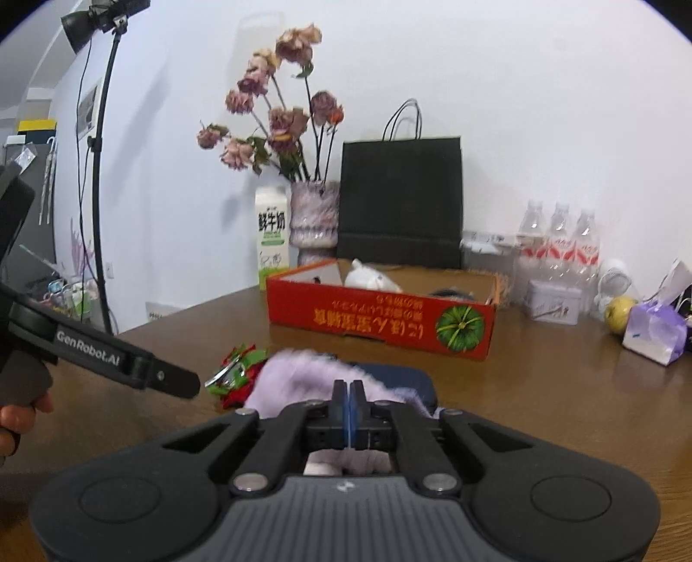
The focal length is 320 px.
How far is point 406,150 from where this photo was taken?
56.0 cm

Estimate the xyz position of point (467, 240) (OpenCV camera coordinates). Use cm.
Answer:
(22.6, -13.4, 56.4)

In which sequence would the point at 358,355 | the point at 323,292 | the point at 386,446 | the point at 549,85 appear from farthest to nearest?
the point at 549,85, the point at 323,292, the point at 358,355, the point at 386,446

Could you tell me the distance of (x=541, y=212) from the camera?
55.2 cm

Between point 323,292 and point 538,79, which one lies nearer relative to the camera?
point 323,292

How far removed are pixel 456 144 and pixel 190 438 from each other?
60.1 centimetres

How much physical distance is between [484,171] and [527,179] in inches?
3.87

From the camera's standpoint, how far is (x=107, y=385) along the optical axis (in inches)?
10.98

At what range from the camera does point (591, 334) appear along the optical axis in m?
0.437

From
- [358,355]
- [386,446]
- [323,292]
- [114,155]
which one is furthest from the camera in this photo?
[114,155]

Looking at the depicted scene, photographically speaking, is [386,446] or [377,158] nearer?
[386,446]

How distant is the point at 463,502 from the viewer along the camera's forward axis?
0.049 meters

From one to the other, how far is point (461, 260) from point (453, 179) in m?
0.153

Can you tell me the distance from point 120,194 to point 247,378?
1462 millimetres

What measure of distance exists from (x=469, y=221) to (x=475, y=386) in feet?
1.509

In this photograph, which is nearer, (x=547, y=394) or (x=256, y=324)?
(x=547, y=394)

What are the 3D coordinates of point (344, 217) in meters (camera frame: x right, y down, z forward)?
(-0.005, -0.197, 0.649)

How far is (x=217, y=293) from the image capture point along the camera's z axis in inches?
39.87

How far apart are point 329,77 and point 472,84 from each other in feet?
1.193

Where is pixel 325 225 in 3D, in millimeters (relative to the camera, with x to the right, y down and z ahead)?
(-45, -183, 668)

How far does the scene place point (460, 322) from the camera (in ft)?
1.180

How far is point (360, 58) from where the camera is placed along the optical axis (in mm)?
627

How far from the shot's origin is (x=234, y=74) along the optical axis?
777mm
